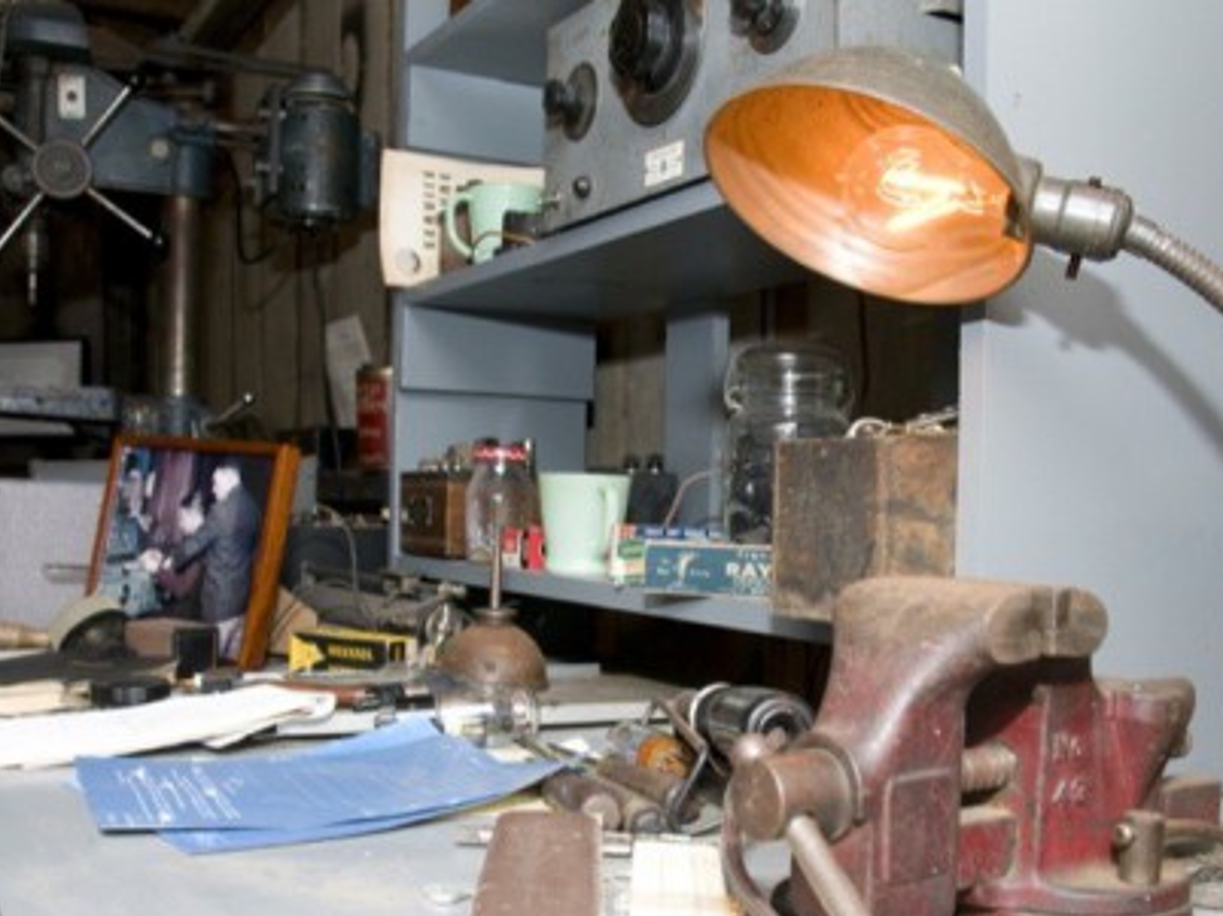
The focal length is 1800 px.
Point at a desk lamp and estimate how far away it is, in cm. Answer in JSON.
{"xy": [968, 238], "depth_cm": 90.3}
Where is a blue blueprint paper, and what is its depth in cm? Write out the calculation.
Location: (302, 792)
Edges: (89, 804), (552, 768)
Size in pixels = sqrt((552 - 89)^2 + (804 - 768)^2) = 464 px
Real size ≈ 25.3 cm
Depth = focal length * real size / size in pixels = 1800 * 25.3 / 464 = 98.1 cm
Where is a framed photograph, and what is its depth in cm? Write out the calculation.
Location: (196, 534)
Edges: (153, 436), (254, 667)
Size in pixels = sqrt((254 - 153)^2 + (667 - 436)^2) = 252 px
Real size ≈ 21.8 cm
Depth = focal length * real size / size in pixels = 1800 * 21.8 / 252 = 155.7 cm
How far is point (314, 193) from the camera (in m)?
2.050
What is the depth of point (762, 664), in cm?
150.4
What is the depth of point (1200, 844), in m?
0.829
